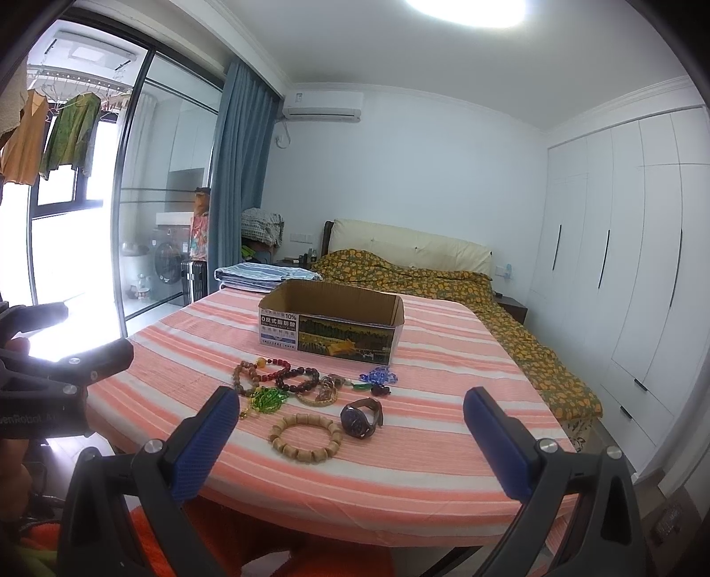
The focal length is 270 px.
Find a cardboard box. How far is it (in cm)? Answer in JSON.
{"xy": [329, 319], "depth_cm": 51.2}
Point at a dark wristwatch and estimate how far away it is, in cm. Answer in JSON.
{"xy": [356, 423], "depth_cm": 33.6}
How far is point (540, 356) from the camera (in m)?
1.271
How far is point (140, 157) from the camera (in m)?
2.153
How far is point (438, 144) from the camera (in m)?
2.394
